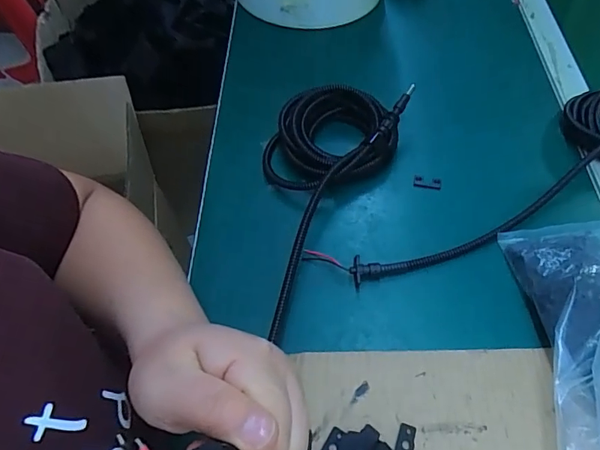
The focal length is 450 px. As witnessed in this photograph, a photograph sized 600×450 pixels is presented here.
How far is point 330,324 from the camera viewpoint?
37.0 centimetres

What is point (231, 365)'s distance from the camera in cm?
20.0

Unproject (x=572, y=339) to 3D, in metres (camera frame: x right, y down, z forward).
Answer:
(0.204, 0.086, 0.303)

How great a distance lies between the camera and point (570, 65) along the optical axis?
0.52 meters

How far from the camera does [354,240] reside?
417mm

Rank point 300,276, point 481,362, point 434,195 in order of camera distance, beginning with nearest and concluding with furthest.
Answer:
1. point 481,362
2. point 300,276
3. point 434,195

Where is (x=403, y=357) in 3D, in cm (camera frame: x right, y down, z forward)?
(8.5, 10.7, 34.9)

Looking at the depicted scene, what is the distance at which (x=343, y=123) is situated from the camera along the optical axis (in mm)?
509

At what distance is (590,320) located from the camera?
307mm

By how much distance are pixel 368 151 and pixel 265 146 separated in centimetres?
11.9

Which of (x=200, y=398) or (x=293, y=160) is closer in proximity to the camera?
(x=200, y=398)

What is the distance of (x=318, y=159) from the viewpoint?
44.8 cm

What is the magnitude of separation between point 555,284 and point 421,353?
0.400 ft

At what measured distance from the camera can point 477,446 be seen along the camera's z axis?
1.002 feet

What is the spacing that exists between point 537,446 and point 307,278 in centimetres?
22.4

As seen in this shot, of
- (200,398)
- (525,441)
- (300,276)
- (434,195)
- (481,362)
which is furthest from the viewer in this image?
(434,195)

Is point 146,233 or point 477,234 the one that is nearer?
point 146,233

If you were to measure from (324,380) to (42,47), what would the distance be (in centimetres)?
110.4

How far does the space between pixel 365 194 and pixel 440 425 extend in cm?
22.8

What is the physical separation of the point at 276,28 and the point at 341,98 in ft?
0.73

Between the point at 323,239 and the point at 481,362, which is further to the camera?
the point at 323,239

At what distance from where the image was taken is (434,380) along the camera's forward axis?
336 millimetres

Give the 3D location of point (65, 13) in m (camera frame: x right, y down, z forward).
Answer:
(-0.558, -0.518, 1.223)
